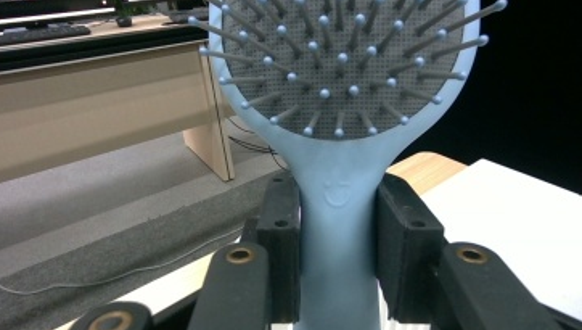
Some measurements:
Which of the two, point (97,63) or point (147,198), is further from the camera?
The farther one is point (147,198).
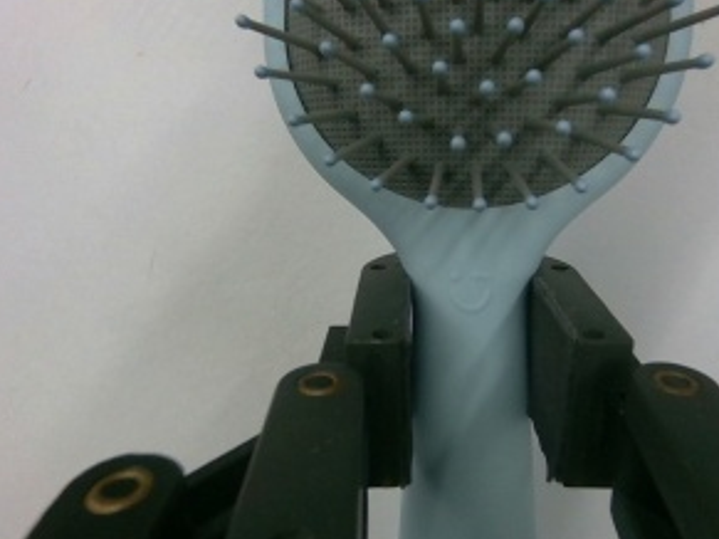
Which of the two, point (124,236) or point (11,107), is further from the camera?
The farther one is point (11,107).
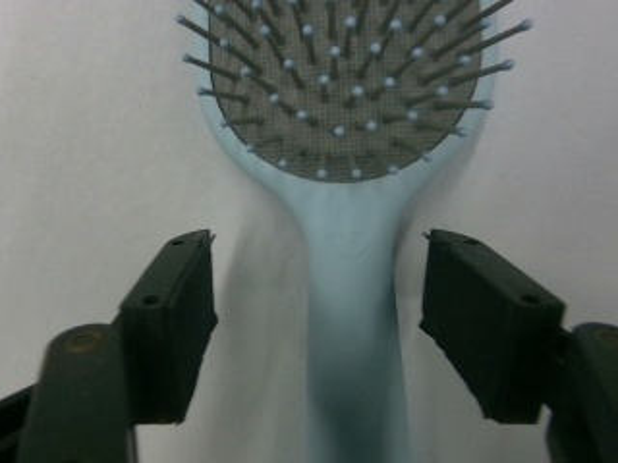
Which of the two, point (557,80) or point (228,136), is further from the camera?
The farther one is point (557,80).
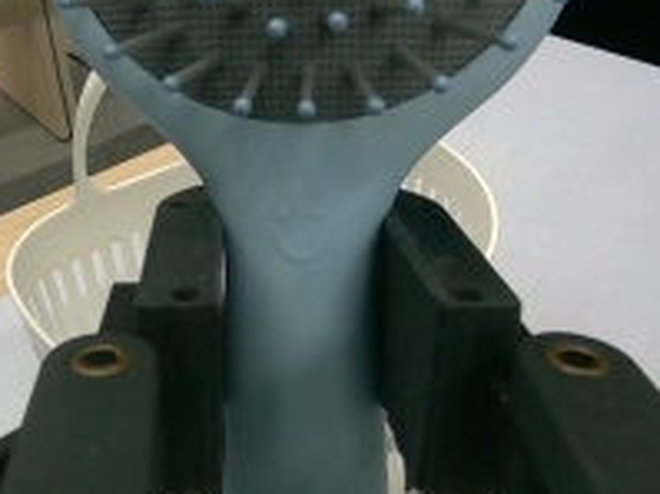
Which of the two, point (621,107) or point (452,28), is further from the camera?
The farther one is point (621,107).
